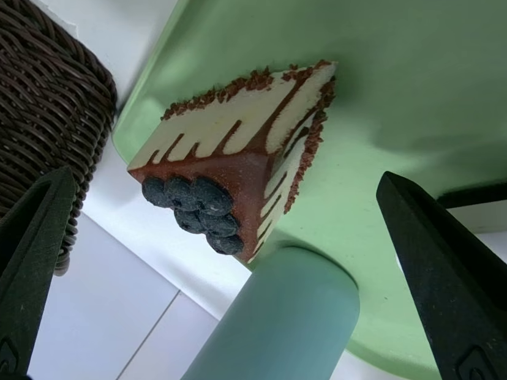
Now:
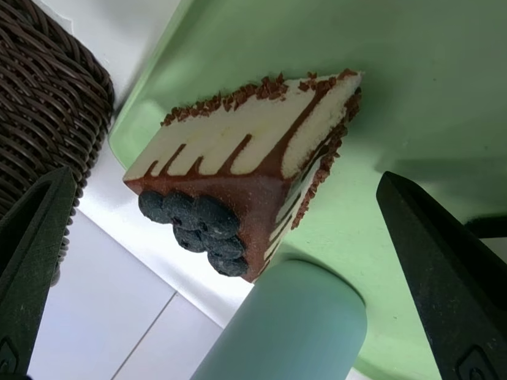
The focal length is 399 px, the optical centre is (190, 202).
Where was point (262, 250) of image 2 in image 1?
[255, 227]
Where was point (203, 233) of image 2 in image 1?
[201, 212]
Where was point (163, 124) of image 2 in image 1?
[163, 119]
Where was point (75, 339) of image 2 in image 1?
[80, 341]
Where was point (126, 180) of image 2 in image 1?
[130, 170]
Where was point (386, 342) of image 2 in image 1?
[380, 324]
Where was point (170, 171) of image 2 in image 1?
[170, 157]
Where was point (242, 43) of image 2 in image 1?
[233, 40]
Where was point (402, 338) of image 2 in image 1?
[394, 319]
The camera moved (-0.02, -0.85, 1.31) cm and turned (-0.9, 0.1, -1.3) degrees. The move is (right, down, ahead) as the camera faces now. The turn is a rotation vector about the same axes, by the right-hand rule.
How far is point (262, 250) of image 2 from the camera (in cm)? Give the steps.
In image 1: (255, 227)
Lens distortion: small
Corrected for the turn = (255, 227) rotated by (0.9, -0.1, 1.3) degrees = (254, 222)
Disparity in y = 222 - 250 = -28 px
Pixels from centre = 222 - 202 = 20 px
Depth = (focal length · move down - pixels from centre · move ahead) / disparity = (399 · (-0.85) - 20 · 1.31) / (-28) = (-339.15 - 26.2) / (-28) = -365.35 / (-28) = 13.0 cm
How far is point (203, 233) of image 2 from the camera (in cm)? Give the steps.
In image 1: (201, 212)
Lens distortion: small
Corrected for the turn = (201, 212) rotated by (0.9, -0.1, 1.3) degrees = (200, 206)
Disparity in y = 206 - 233 = -27 px
Pixels from centre = 206 - 202 = 4 px
Depth = (focal length · move down - pixels from centre · move ahead) / disparity = (399 · (-0.85) - 4 · 1.31) / (-27) = (-339.15 - 5.24) / (-27) = -344.39 / (-27) = 12.8 cm
